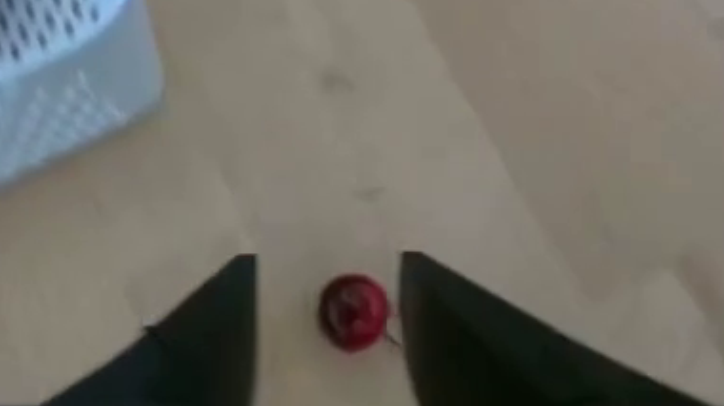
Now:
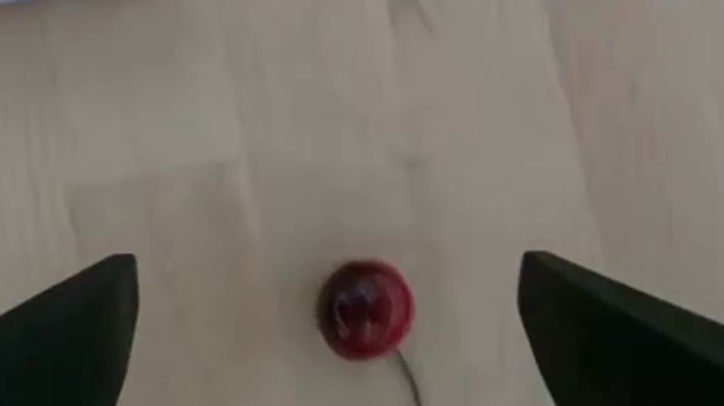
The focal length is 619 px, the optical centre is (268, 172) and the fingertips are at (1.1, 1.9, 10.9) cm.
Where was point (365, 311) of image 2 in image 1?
[352, 313]
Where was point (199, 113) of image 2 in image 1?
[202, 198]
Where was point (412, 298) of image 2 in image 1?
[385, 293]
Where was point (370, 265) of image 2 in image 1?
[347, 278]
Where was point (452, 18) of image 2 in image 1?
[370, 74]
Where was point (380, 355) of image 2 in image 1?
[373, 342]
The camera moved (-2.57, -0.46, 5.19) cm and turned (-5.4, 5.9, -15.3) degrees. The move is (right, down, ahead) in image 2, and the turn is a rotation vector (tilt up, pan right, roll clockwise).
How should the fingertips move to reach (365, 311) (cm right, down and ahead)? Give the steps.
Same point in image 1: (352, 313)
Lens distortion: small
Corrected for the turn = (352, 313) rotated by (5.4, -5.9, 15.3) degrees = (256, 261)
Disparity in x = 256 - 365 = -109 px
Pixels from centre = 256 - 268 = -12 px
Depth = (focal length · move right - pixels from centre · move ahead) / disparity = (619 · (-2.57) - (-12) · 5.19) / (-109) = (-1590.83 - (-62.28)) / (-109) = -1528.55 / (-109) = 14.0 cm
Right of the camera = (x - centre x) · depth / focal length = (365 - 268) · 14.0 / 619 = 2.2 cm
Down from the camera = (y - centre y) · depth / focal length = (311 - 172) · 14.0 / 619 = 3.1 cm
From the fingertips = (right, down, depth) - fingertips = (2.2, 3.1, 14.0) - (1.1, 1.9, 10.9) = (1.1, 1.2, 3.1) cm
Is that point where the fingertips would close? no
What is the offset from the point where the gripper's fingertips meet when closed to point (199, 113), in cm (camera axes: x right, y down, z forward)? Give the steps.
Same point in image 1: (202, 198)
Lens distortion: small
Corrected for the turn = (202, 198) rotated by (5.4, -5.9, 15.3) degrees = (140, 113)
Disparity in x = 140 - 199 = -59 px
Pixels from centre = 140 - 268 = -128 px
Depth = (focal length · move right - pixels from centre · move ahead) / disparity = (619 · (-2.57) - (-128) · 5.19) / (-59) = (-1590.83 - (-664.32)) / (-59) = -926.51 / (-59) = 15.7 cm
Right of the camera = (x - centre x) · depth / focal length = (199 - 268) · 15.7 / 619 = -1.8 cm
Down from the camera = (y - centre y) · depth / focal length = (113 - 172) · 15.7 / 619 = -1.5 cm
From the fingertips = (right, down, depth) - fingertips = (-1.8, -1.5, 15.7) - (1.1, 1.9, 10.9) = (-2.9, -3.4, 4.8) cm
Is that point where the fingertips would close? no
